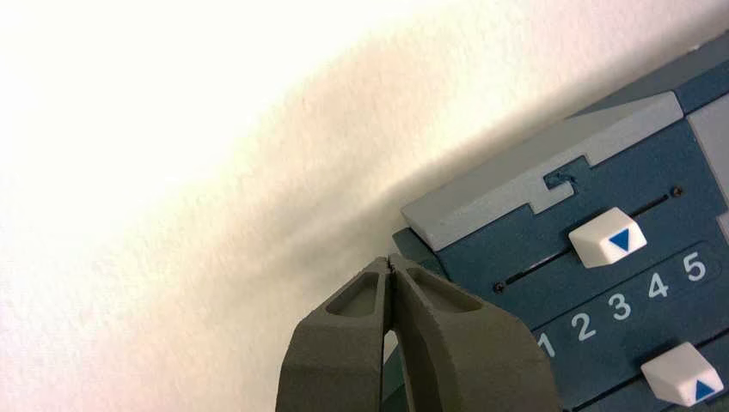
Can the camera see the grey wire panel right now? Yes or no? No.
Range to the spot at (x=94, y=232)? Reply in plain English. The spot at (x=94, y=232) is at a depth of 206 mm.
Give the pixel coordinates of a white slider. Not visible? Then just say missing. (x=607, y=241)
